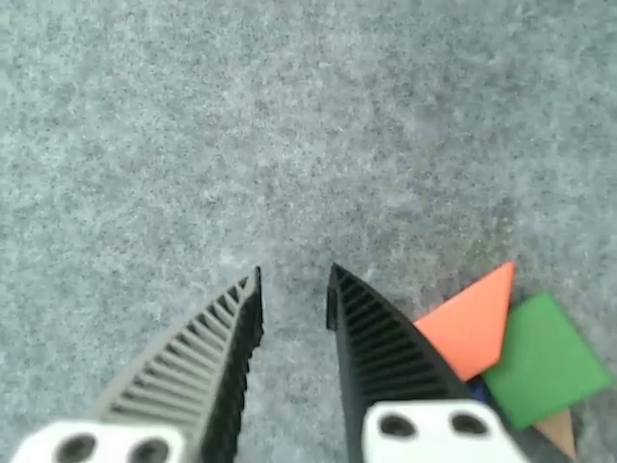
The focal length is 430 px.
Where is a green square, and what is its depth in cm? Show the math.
Pixel: (547, 370)
Edges: (490, 392), (579, 335)
Size in the image = √((579 - 490)² + (392 - 335)²) = 106 px
Physical size ≈ 3.5 cm
Depth = focal length × physical size / size in the image = 430 × 3.5 / 106 = 14.2 cm
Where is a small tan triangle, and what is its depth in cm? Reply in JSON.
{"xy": [555, 426], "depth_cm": 15.2}
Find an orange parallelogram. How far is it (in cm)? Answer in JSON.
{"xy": [466, 327], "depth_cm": 14.9}
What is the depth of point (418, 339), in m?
0.10
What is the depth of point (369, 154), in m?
0.17
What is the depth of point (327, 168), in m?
0.17
